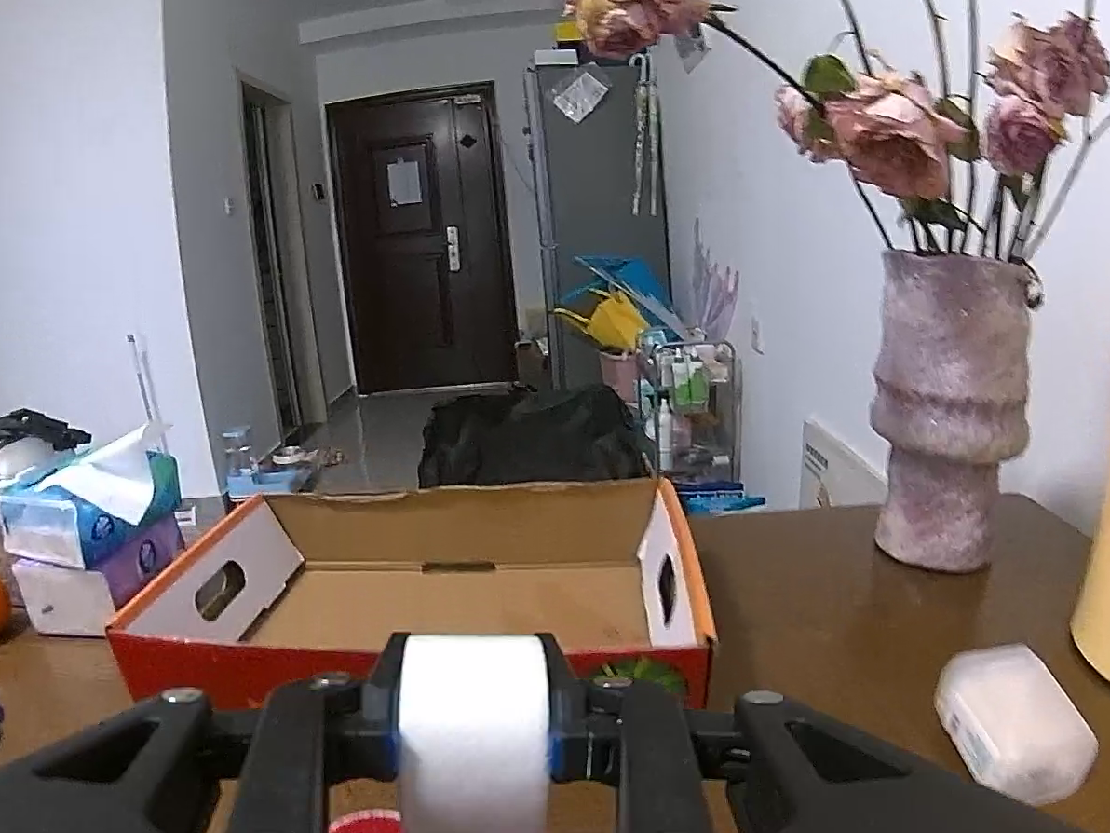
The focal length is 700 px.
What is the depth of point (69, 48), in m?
2.250
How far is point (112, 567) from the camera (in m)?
0.493
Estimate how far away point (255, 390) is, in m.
3.389
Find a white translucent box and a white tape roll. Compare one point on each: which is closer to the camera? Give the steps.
White translucent box: at (1021, 736), depth ≈ 24.1 cm
White tape roll: at (472, 699), depth ≈ 10.2 cm
Compare the depths: 10.2 < 24.1
Closer to the camera: white tape roll
